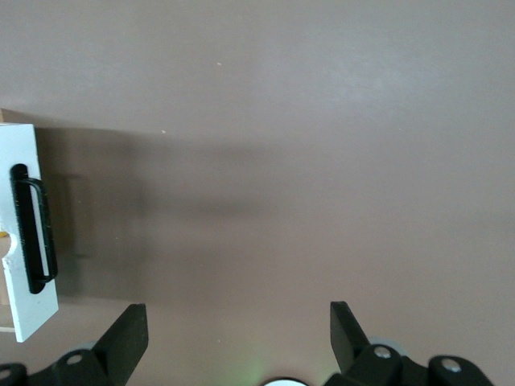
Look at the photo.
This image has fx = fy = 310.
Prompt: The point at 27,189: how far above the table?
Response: 148 mm

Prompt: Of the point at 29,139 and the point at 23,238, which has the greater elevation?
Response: the point at 23,238

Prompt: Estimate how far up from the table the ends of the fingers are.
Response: 399 mm

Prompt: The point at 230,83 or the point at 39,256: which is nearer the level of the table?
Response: the point at 230,83

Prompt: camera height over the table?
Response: 539 mm

